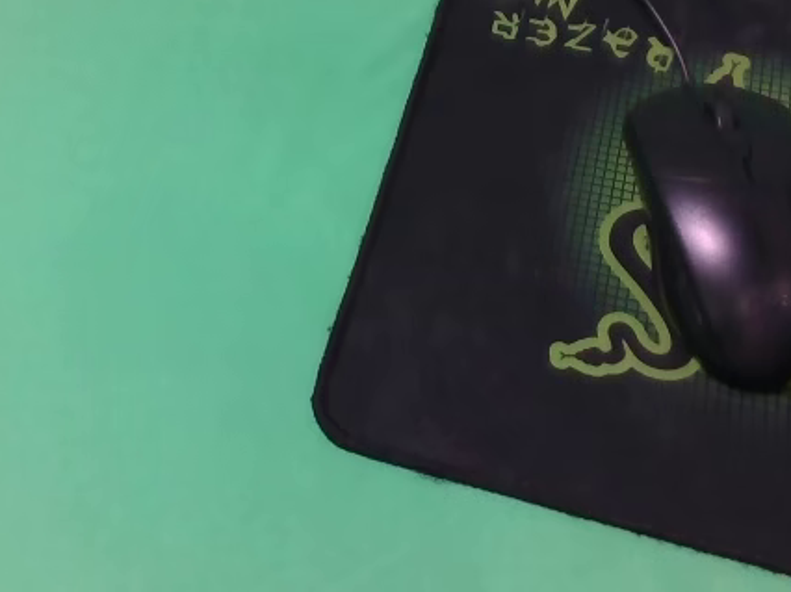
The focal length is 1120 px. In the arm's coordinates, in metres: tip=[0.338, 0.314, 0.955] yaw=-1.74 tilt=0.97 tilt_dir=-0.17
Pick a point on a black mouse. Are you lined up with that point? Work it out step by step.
Black mouse: at (726, 164)
Where the gripper would land, going straight down: below the image
Offset right in the image ≈ 0.137 m
Offset up in the image ≈ 0.173 m
Image right, in the arm's axes = (cos(yaw), sin(yaw)) = (cos(-1.74), sin(-1.74)) = (-0.168, -0.986)
Image up, in the arm's axes = (-sin(yaw), cos(yaw)) = (0.986, -0.168)
Move = offset right × image right + offset up × image up = 0.137 × (-0.168, -0.986) + 0.173 × (0.986, -0.168) = (0.148, -0.164) m
Goal = tip + move = (0.338, 0.314) + (0.148, -0.164) = (0.486, 0.150) m
Distance to move = √(0.148² + (-0.164)²) = 0.221 m
Lined up (within 0.02 m)? 0.221 ≥ 0.02, so no
